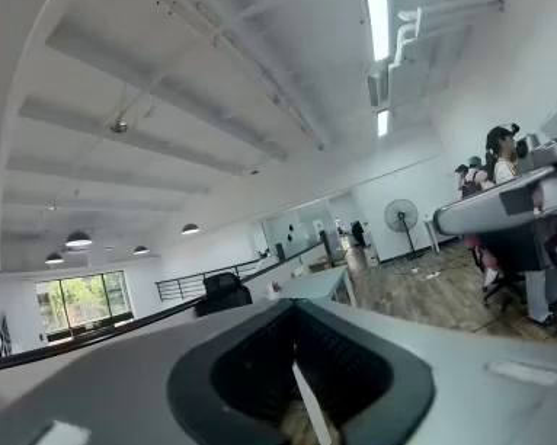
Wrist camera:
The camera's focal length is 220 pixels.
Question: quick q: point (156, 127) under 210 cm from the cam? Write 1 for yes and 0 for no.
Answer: 0

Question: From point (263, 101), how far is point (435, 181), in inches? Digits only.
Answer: 174.7

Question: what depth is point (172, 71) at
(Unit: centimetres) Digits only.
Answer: 232.2

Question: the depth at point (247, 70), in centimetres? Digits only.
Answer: 228.9

